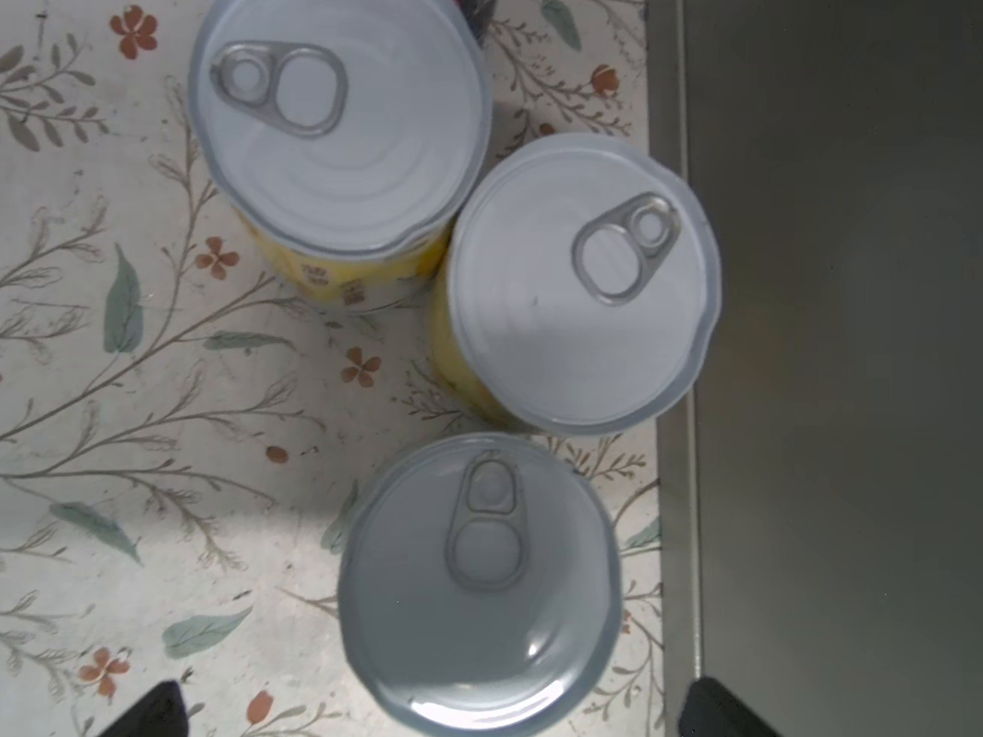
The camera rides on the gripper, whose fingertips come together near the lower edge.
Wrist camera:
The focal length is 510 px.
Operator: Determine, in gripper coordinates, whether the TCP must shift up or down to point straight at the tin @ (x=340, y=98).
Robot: up
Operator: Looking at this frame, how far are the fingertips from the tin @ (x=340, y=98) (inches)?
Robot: 5.2
